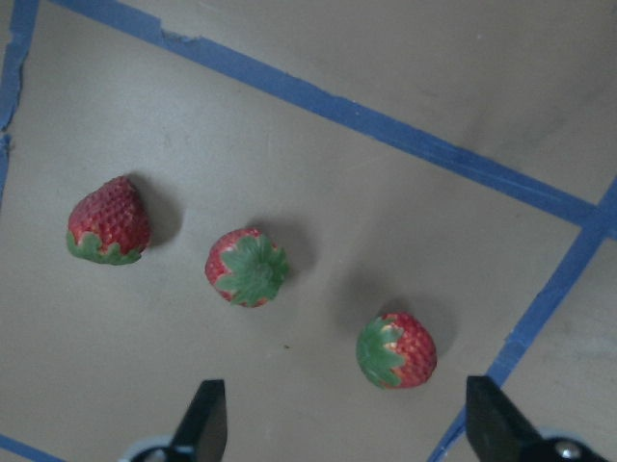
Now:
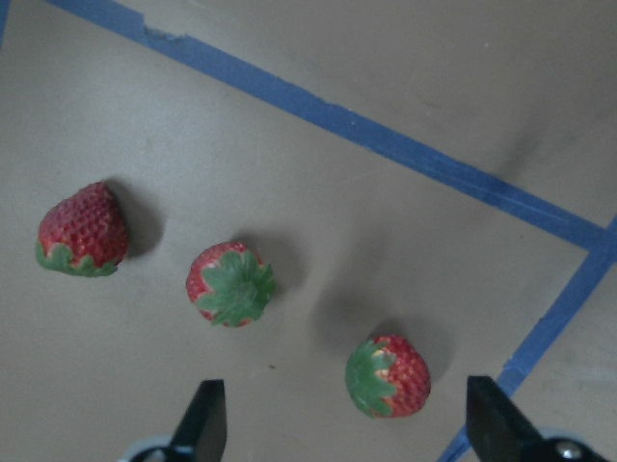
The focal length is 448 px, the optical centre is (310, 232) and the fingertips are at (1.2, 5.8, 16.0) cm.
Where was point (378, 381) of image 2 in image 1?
[387, 353]
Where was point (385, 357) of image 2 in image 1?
[393, 331]
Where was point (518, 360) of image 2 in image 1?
[519, 333]
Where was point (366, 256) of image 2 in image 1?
[373, 239]
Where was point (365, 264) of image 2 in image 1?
[372, 246]
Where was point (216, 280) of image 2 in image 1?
[234, 262]
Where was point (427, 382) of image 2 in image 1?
[433, 354]
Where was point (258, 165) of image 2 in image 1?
[270, 155]
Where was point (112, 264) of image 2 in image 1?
[136, 251]
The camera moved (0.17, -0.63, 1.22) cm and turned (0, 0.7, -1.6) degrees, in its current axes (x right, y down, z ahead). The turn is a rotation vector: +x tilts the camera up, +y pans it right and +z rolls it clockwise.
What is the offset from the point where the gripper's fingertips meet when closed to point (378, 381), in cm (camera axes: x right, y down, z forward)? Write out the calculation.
Same point in image 1: (387, 353)
Lens distortion: small
Corrected for the turn = (387, 353) rotated by (0, -0.7, 1.6) degrees = (378, 355)
Parallax in y = 355 - 381 = -26 px
Pixels from centre = 355 - 232 = 123 px
Depth = (focal length * move down - pixels from centre * move ahead) / parallax = (448 * (-0.63) - 123 * 1.22) / (-26) = (-282.24 - 150.06) / (-26) = -432.3 / (-26) = 16.6 cm
Right of the camera = (x - centre x) * depth / focal length = (378 - 310) * 16.6 / 448 = 2.5 cm
Down from the camera = (y - centre y) * depth / focal length = (381 - 232) * 16.6 / 448 = 5.5 cm
From the fingertips = (right, down, depth) - fingertips = (2.5, 5.5, 16.6) - (1.2, 5.8, 16.0) = (1.3, -0.3, 0.6) cm
Would the fingertips close on that exact spot? maybe
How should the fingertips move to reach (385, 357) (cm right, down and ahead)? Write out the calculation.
Same point in image 1: (393, 331)
Lens distortion: small
Corrected for the turn = (393, 331) rotated by (0, -0.7, 1.6) degrees = (385, 333)
Parallax in y = 333 - 357 = -24 px
Pixels from centre = 333 - 232 = 101 px
Depth = (focal length * move down - pixels from centre * move ahead) / parallax = (448 * (-0.63) - 101 * 1.22) / (-24) = (-282.24 - 123.22) / (-24) = -405.46 / (-24) = 16.9 cm
Right of the camera = (x - centre x) * depth / focal length = (385 - 310) * 16.9 / 448 = 2.8 cm
Down from the camera = (y - centre y) * depth / focal length = (357 - 232) * 16.9 / 448 = 4.7 cm
From the fingertips = (right, down, depth) - fingertips = (2.8, 4.7, 16.9) - (1.2, 5.8, 16.0) = (1.6, -1.1, 0.9) cm
Would the fingertips close on that exact spot? maybe
